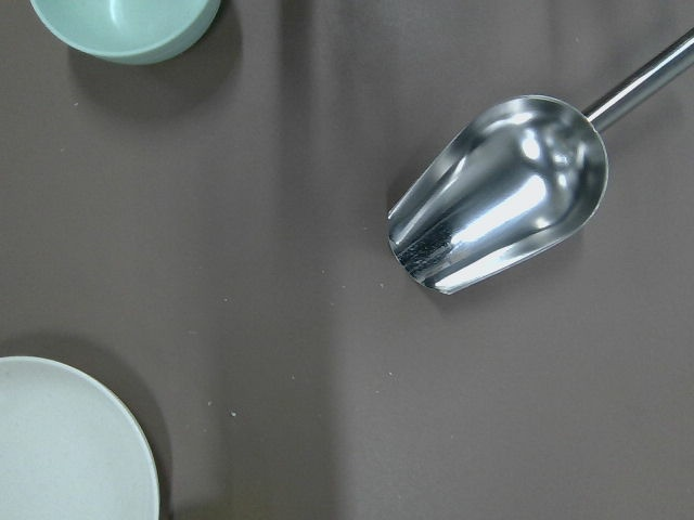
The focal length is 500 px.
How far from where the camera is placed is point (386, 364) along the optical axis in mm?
358

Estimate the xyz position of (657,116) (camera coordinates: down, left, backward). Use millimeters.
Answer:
(-100, -218, -352)

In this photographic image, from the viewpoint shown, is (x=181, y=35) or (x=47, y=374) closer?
(x=181, y=35)

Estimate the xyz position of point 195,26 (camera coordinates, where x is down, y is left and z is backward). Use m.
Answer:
(-0.156, 0.103, -0.337)

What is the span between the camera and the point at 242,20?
0.375 m

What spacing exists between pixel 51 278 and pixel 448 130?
0.316m

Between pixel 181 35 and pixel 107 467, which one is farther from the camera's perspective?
pixel 107 467

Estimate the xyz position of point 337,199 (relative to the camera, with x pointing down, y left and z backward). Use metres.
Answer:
(-0.043, 0.008, -0.365)

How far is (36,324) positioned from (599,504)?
42.7cm

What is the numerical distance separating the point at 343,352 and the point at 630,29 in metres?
0.309

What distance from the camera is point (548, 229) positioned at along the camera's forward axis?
330 millimetres

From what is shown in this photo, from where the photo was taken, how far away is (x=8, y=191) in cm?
38.3

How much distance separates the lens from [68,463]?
1.205ft

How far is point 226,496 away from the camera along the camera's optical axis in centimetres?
36.3

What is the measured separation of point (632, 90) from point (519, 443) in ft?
0.799

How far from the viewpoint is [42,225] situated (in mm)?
380

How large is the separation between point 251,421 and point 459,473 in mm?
152

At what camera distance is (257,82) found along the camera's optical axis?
1.221 ft

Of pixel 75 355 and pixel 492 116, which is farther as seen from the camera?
pixel 75 355

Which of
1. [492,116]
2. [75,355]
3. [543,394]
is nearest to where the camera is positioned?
[492,116]

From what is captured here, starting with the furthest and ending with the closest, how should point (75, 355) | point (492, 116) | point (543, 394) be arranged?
point (75, 355) → point (543, 394) → point (492, 116)

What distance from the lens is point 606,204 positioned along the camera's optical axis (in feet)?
1.156

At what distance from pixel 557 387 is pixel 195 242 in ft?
0.916
